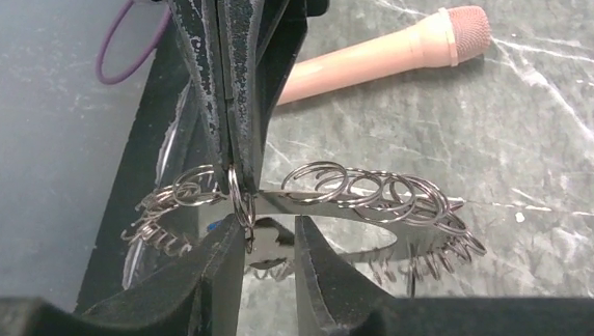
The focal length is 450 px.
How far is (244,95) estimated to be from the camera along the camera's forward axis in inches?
4.93

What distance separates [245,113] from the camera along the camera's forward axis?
127 mm

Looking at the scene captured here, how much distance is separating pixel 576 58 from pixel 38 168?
0.543 metres

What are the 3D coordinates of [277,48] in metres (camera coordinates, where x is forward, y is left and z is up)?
(0.164, 0.007, 0.044)

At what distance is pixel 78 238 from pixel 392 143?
32.2cm

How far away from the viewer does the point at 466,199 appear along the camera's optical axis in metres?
0.362

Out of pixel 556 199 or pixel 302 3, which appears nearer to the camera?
pixel 302 3

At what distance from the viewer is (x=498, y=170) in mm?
363

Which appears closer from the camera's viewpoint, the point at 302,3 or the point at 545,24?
the point at 302,3

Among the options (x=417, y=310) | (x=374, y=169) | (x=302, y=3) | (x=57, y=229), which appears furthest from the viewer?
(x=57, y=229)

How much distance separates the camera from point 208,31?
0.400 ft

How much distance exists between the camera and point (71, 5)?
0.581 metres

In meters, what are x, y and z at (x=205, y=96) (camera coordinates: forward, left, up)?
(0.126, 0.026, 0.020)

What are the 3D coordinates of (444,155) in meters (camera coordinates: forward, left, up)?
(0.379, -0.123, 0.011)

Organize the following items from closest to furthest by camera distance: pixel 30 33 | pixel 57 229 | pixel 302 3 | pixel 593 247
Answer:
pixel 302 3 < pixel 593 247 < pixel 57 229 < pixel 30 33

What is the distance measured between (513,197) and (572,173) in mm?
47

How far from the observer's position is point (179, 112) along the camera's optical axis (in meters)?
0.465

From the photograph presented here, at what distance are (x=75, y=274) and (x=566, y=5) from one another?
51.6 cm

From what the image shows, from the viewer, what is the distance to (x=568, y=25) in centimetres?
38.9

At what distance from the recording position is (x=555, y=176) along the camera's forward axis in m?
0.350

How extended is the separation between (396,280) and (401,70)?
17.9 centimetres

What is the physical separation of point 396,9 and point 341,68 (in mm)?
98

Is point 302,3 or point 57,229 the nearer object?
point 302,3
